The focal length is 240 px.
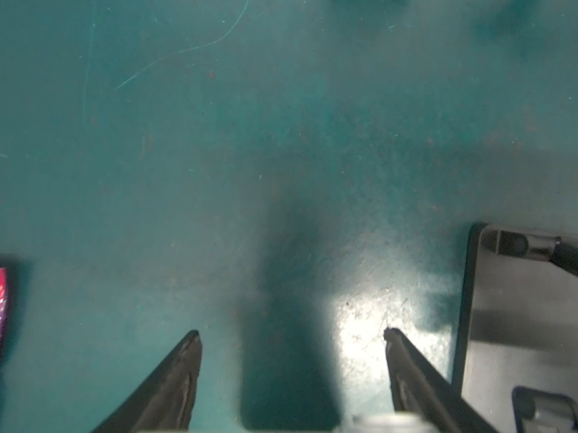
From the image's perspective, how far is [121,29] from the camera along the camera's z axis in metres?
0.164

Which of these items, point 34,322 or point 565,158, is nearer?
point 565,158

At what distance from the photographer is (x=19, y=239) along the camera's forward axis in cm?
17.3

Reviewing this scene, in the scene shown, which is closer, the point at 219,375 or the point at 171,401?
the point at 171,401

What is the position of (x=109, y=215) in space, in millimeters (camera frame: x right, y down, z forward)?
(-124, -1, 168)

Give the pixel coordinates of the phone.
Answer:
(528, 319)

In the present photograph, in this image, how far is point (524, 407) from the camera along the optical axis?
4.22 inches

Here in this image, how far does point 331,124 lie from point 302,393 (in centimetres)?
16.5

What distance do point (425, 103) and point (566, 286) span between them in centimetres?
13.2

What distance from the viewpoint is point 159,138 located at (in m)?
0.165

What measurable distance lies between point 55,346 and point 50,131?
14.1 cm

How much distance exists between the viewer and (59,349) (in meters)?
0.173

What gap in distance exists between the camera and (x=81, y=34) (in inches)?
6.54

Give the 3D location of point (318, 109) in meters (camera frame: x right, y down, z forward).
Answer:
(0.020, -0.066, 0.158)

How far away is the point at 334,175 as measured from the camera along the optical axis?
15.8cm

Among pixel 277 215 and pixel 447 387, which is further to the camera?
pixel 277 215

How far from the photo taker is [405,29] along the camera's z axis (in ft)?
0.502

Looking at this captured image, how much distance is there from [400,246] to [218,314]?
0.417ft
